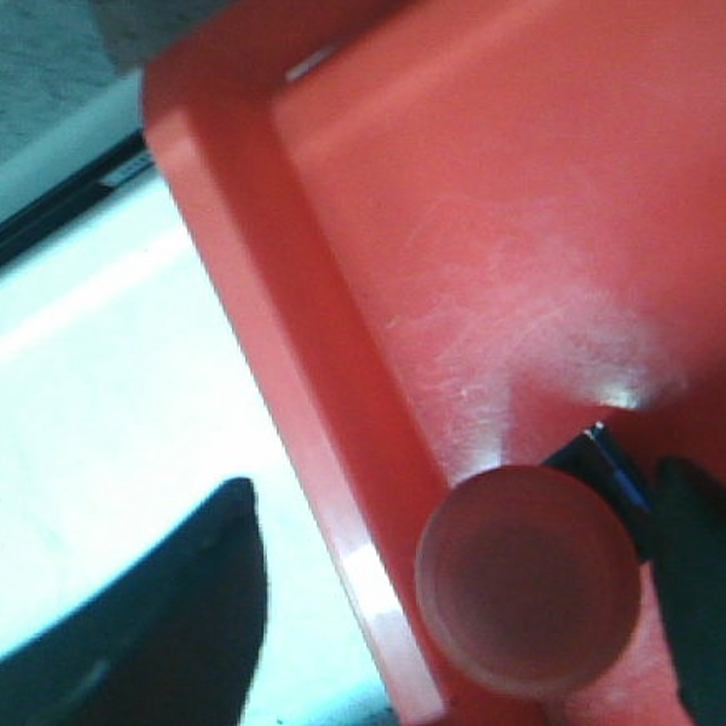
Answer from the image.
Q1. move needed by the fingertips to reach the red tray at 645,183, gripper frame
In m, please.
A1. right: 0.044, up: 0.032 and forward: 0.089

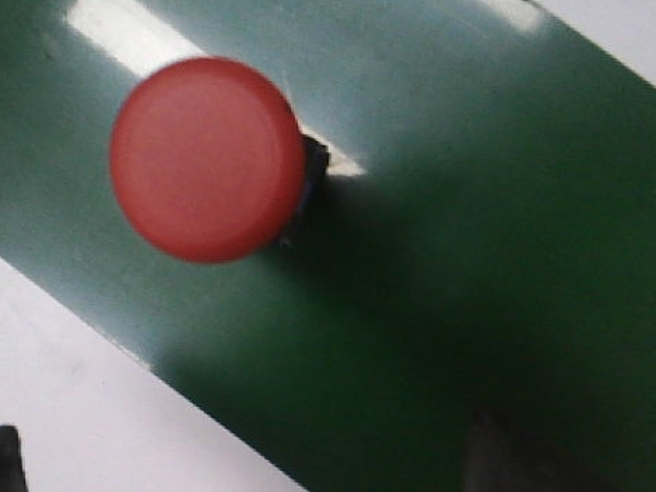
Q2. move needed by the fingertips to reach the red button, gripper frame
In m, please.
A2. left: 0.006, up: 0.058 and back: 0.006

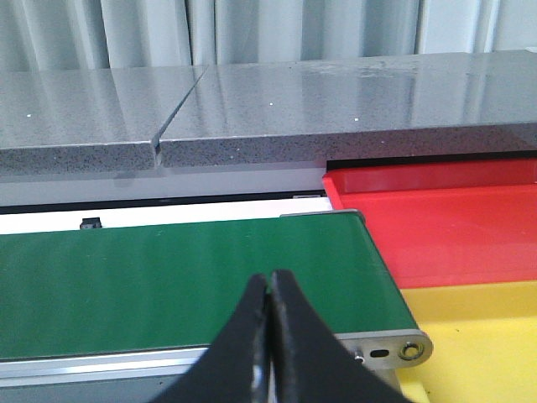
Q3. move needed by the fingertips to reach the yellow tray at 482,325, gripper frame
In m, please.
A3. right: 0.170, down: 0.144 and forward: 0.172

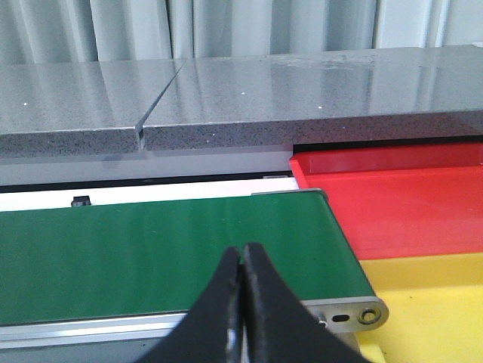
Q4. move needed by the fingertips to reach the yellow tray at 432,294, gripper frame
In m, please.
A4. right: 0.167, down: 0.144 and forward: 0.170

